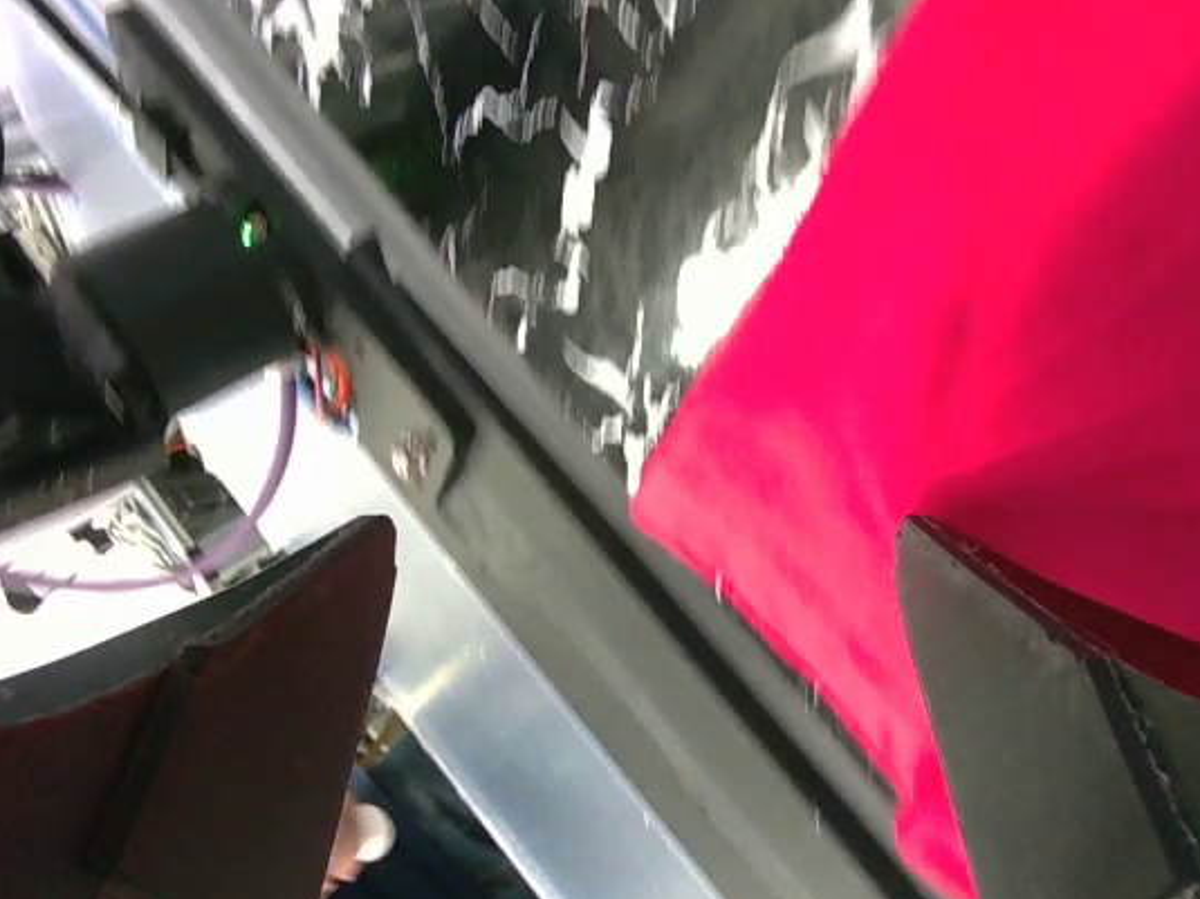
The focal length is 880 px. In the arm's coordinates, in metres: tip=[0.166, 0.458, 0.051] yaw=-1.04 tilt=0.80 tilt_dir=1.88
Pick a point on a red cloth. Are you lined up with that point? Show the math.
Red cloth: at (1055, 323)
Spot straight below the gripper: (758, 444)
Gap right in the image: about 0.042 m
Gap up in the image: about 0.045 m
Image right, in the arm's axes = (cos(yaw), sin(yaw)) = (cos(-1.04), sin(-1.04)) = (0.506, -0.862)
Image up, in the arm's axes = (-sin(yaw), cos(yaw)) = (0.862, 0.506)
Move = gap right * image right + gap up * image up = 0.042 * (0.506, -0.862) + 0.045 * (0.862, 0.506) = (0.060, -0.013) m
Goal = tip + move = (0.166, 0.458) + (0.060, -0.013) = (0.226, 0.445) m
Distance to move = sqrt(0.060^2 + (-0.013)^2) = 0.061 m
Lined up (within 0.02 m)? 0.061 >= 0.02, so no
